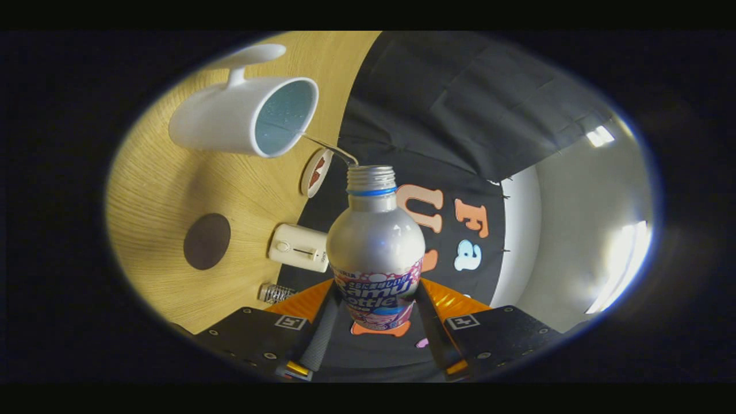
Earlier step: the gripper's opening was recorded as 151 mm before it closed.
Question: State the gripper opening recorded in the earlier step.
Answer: 151 mm

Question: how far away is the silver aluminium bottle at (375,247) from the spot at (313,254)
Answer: roughly 0.432 m

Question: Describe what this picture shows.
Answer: A gripper with orange-and-black fingers holds a silver bottle with a colourful label, with a white mug, a few small objects on a wooden surface, and a black cloth with colourful letters behind it.

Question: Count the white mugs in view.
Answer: There is one white mug.

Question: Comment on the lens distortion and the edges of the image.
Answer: Strong fisheye distortion with dark edges.

